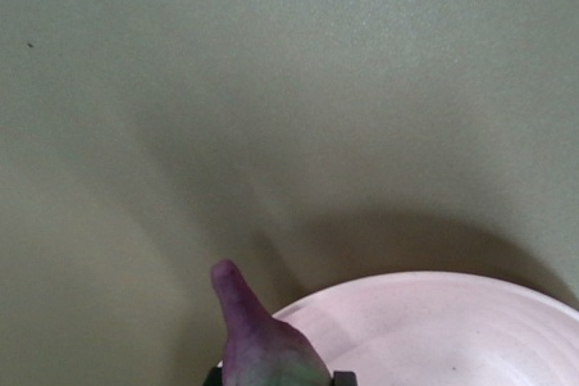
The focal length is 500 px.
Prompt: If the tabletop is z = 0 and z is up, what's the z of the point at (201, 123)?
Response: It's 0.0 centimeters up.

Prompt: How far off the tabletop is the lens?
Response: The camera is at 19.2 centimeters.

